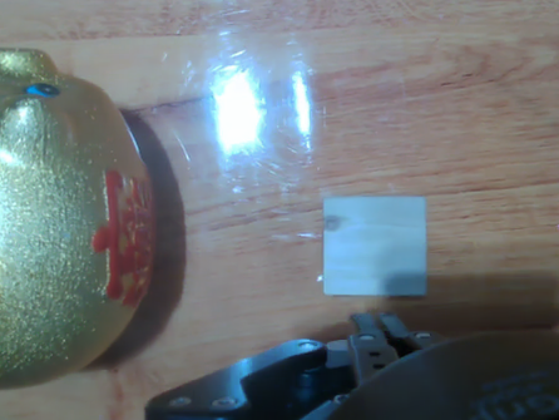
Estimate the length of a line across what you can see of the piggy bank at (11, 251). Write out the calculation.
Real size ~ 15.4 cm
Edge pixels: (11, 49), (11, 386)
Size in pixels = 386 - 49 = 337 px
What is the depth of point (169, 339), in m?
0.337
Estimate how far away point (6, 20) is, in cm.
34.2
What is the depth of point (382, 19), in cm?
32.4
